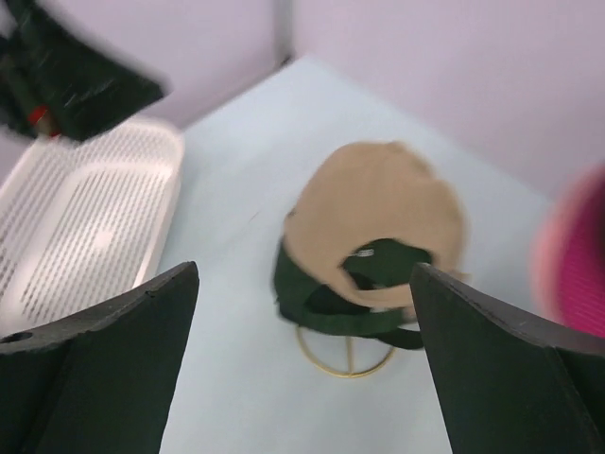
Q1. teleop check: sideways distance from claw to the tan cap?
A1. 5.9 cm to the right.

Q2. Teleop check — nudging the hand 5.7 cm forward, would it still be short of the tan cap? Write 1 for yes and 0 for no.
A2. 1

